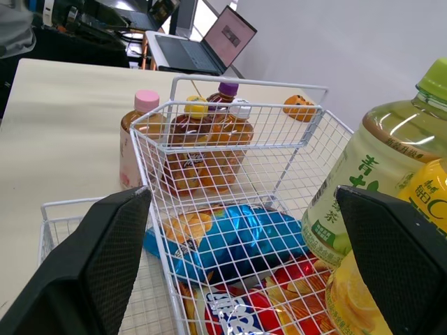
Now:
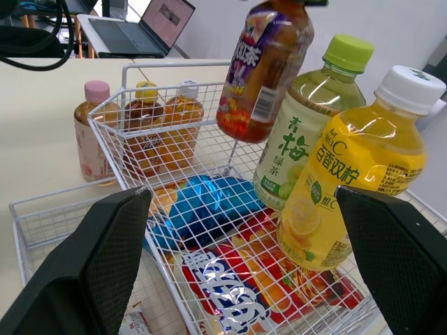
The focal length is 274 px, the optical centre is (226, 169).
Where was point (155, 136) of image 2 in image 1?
[198, 154]
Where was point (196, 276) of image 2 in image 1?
[219, 325]
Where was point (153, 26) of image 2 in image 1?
[213, 46]
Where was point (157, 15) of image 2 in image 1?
[219, 35]
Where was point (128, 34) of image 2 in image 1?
[189, 51]
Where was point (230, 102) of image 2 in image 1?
moved
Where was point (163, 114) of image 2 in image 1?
[209, 132]
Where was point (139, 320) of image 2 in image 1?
out of view
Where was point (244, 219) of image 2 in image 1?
[284, 264]
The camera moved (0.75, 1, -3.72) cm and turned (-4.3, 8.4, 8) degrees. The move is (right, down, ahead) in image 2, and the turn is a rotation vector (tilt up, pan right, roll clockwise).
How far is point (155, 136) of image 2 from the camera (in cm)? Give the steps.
Same point in image 1: (198, 154)
Lens distortion: small
Corrected for the turn = (198, 154) rotated by (4.3, -8.4, -8) degrees = (153, 140)
Parallax in y = 140 - 136 = 4 px, too small to triangulate
Depth ≈ 38.2 cm
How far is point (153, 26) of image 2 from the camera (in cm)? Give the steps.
Same point in image 1: (213, 46)
Lens distortion: small
Corrected for the turn = (213, 46) rotated by (4.3, -8.4, -8) degrees = (151, 23)
Parallax in y = 23 - 26 = -3 px, too small to triangulate
Depth ≈ 114.2 cm
